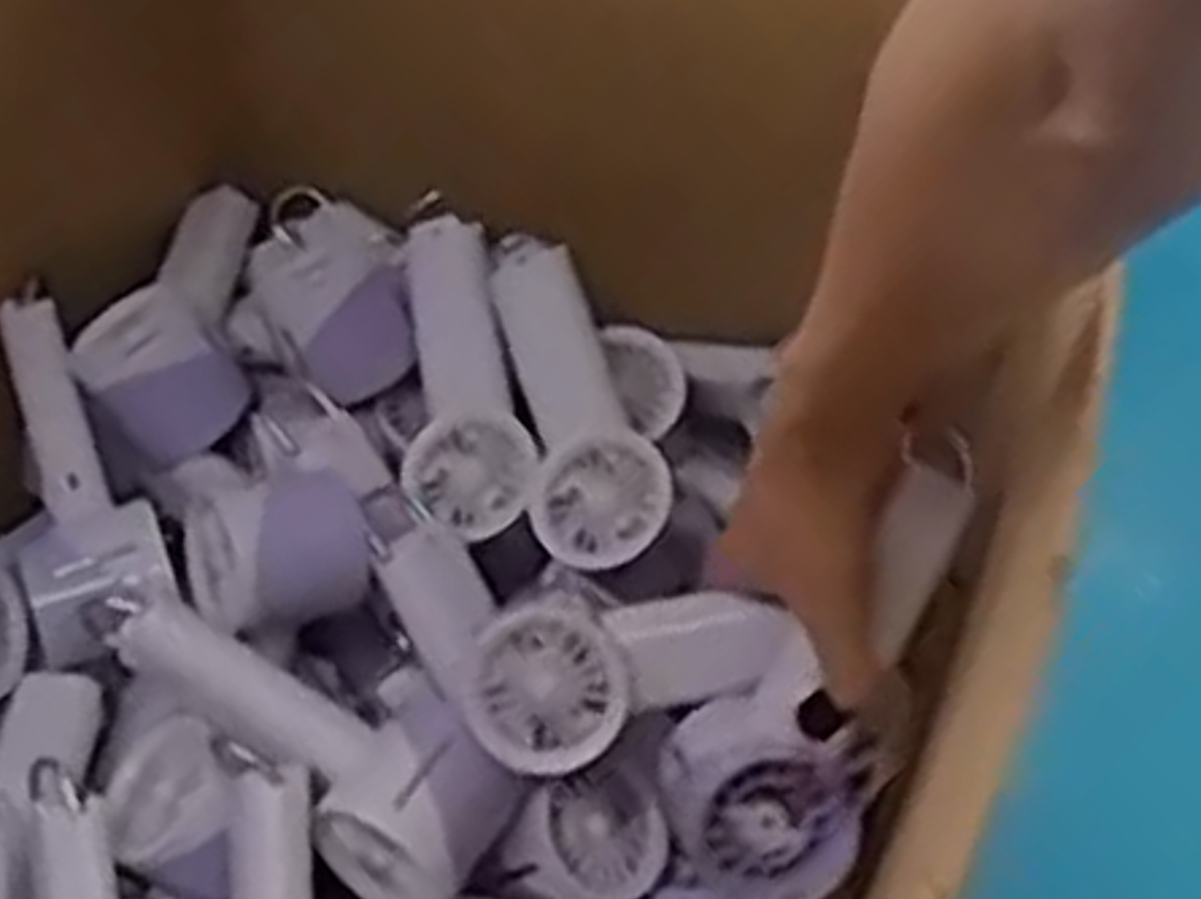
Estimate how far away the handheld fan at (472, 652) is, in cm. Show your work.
Opposite edges: (381, 489), (593, 766)
True span ≈ 14.4 cm
Span in the image = √((593 − 381)² + (766 − 489)²) = 349 px
Focal length ≈ 1910 px
Depth = focal length × true span / span in the image = 1910 × 14.4 / 349 = 78.8 cm
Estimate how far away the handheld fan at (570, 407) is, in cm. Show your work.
Opposite edges: (558, 245), (613, 572)
True span ≈ 15.1 cm
Span in the image = √((613 − 558)² + (572 − 245)²) = 332 px
Depth = focal length × true span / span in the image = 1910 × 15.1 / 332 = 86.9 cm
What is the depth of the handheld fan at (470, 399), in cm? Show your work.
Opposite edges: (472, 222), (470, 545)
True span ≈ 15.2 cm
Span in the image = √((472 − 470)² + (545 − 222)²) = 323 px
Depth = focal length × true span / span in the image = 1910 × 15.2 / 323 = 89.9 cm
